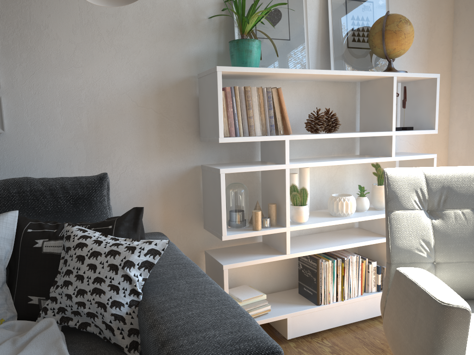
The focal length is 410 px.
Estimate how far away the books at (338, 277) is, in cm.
203.1
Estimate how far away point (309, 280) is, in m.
1.97
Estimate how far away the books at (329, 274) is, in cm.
202.2
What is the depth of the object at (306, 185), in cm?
201.4
